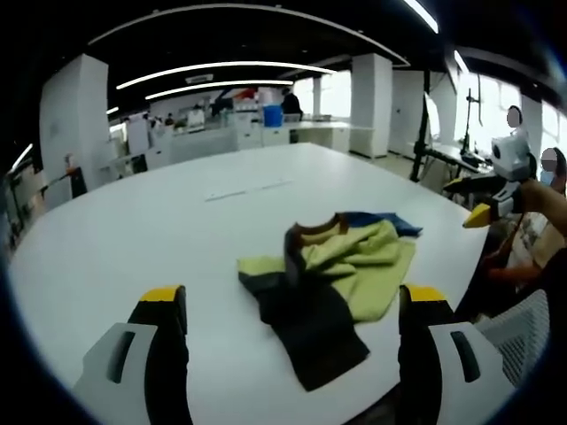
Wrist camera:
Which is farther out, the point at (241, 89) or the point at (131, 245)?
The point at (241, 89) lies farther out.

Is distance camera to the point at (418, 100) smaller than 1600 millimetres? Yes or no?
No.

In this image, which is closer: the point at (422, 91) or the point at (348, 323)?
the point at (348, 323)

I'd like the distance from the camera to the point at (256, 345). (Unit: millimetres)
Depth: 177 millimetres.

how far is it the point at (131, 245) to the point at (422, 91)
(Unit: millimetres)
5299 millimetres or so.

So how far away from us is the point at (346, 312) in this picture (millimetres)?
200 millimetres from the camera.

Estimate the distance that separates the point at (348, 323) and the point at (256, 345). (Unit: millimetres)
Estimated: 114 millimetres.

